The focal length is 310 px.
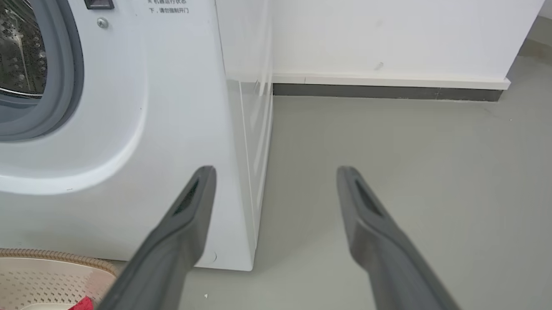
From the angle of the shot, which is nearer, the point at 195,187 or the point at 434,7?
the point at 195,187

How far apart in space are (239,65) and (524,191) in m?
0.71

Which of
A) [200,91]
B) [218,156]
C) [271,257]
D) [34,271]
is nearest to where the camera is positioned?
[200,91]

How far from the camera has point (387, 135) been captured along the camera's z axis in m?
0.83

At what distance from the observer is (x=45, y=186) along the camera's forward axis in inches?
16.27

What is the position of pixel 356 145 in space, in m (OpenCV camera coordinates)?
(0.207, -0.027, 0.807)

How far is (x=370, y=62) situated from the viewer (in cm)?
87.1

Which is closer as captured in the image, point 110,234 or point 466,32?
point 110,234

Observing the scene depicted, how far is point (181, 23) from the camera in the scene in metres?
0.23

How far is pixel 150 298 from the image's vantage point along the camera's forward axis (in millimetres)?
66

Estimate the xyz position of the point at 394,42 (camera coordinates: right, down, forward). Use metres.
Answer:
(0.316, -0.302, 0.826)

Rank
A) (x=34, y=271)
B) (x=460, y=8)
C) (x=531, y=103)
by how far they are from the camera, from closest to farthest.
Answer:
(x=34, y=271) < (x=460, y=8) < (x=531, y=103)

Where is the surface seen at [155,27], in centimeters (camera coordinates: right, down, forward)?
(-9.4, -10.0, 23.8)

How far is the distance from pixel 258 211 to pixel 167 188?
9.28 inches

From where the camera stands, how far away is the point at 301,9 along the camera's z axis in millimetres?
793

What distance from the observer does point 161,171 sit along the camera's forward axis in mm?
361

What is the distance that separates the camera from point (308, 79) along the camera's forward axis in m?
0.92

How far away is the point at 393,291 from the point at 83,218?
493 millimetres

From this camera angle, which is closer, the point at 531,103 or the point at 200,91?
the point at 200,91

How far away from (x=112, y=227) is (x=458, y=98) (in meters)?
0.96

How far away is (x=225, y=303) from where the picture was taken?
0.53 meters

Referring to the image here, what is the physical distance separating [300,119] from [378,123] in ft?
0.71

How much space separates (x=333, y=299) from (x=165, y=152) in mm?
390
